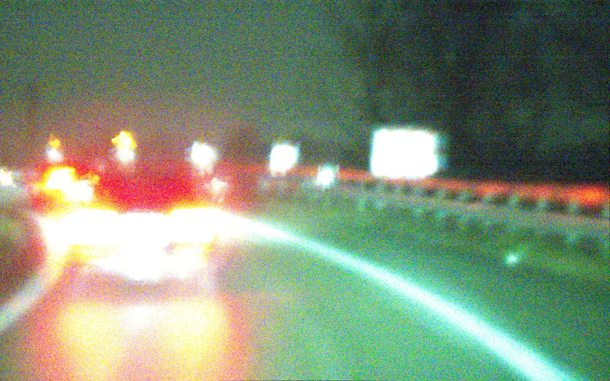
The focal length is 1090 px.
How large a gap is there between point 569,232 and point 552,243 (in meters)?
0.33

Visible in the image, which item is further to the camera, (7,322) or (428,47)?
(428,47)

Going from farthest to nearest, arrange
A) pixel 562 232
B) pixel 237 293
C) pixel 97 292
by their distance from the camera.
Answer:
pixel 562 232, pixel 237 293, pixel 97 292

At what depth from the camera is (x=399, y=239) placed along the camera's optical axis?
28.2 meters

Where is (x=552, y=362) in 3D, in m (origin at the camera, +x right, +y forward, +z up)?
(1.94, 8.44, -1.36)

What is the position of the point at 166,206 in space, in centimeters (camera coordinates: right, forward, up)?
(-153, 1230, -22)

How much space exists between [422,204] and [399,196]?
2.06 ft

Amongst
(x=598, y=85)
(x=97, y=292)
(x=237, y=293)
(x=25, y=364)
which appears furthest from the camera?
(x=598, y=85)

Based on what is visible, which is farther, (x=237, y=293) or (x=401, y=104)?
(x=401, y=104)

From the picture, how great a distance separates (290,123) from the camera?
35296 millimetres

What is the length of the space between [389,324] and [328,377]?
2.85m

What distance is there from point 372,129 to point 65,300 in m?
16.7

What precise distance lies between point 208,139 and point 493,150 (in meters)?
16.7

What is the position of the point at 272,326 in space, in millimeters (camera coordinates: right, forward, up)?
(-294, 10508, -1343)

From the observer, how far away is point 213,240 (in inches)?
483

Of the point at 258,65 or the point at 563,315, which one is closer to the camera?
the point at 563,315

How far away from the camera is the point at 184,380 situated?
7.94 meters

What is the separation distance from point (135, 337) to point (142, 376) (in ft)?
6.01

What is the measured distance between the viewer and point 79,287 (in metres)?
12.2

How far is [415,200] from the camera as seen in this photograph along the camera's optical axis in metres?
28.1

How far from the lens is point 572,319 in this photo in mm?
10891

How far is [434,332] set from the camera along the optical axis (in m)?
10.1

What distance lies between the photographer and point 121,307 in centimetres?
1207
